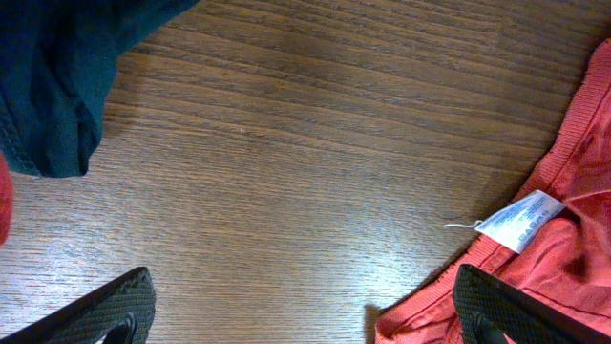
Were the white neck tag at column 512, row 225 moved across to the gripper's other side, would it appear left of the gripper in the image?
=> yes
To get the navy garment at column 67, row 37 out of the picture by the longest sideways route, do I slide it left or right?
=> right
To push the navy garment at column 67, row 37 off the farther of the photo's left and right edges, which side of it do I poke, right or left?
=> left
